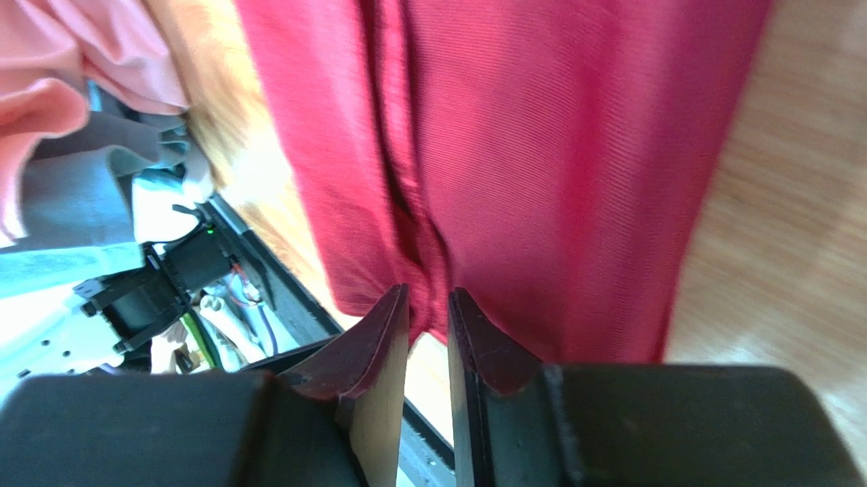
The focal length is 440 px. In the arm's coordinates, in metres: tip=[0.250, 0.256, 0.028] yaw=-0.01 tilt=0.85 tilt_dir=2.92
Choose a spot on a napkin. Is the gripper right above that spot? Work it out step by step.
Napkin: at (550, 152)
Where the gripper would land: (449, 276)
Error right in the image ≈ 0.029 m
Error up in the image ≈ 0.061 m
Image right, in the arm's axes = (cos(yaw), sin(yaw)) = (cos(-0.01), sin(-0.01)) = (1.000, -0.010)
Image up, in the arm's axes = (-sin(yaw), cos(yaw)) = (0.010, 1.000)
Move = error right · image right + error up · image up = 0.029 · (1.000, -0.010) + 0.061 · (0.010, 1.000) = (0.030, 0.061) m
New position = tip + move = (0.250, 0.256) + (0.030, 0.061) = (0.280, 0.317) m
Distance to move = √(0.030² + 0.061²) = 0.068 m
Lined up (within 0.02 m)? 0.068 ≥ 0.02, so no
